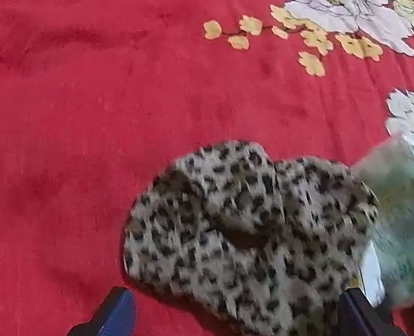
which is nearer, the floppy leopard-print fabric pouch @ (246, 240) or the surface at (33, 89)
floppy leopard-print fabric pouch @ (246, 240)

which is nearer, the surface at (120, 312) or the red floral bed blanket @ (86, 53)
surface at (120, 312)

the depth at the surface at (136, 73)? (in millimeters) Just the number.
191

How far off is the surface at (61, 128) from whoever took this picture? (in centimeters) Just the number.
16.6

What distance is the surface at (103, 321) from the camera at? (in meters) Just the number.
0.092

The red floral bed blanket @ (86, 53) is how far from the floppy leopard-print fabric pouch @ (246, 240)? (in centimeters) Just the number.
15.5

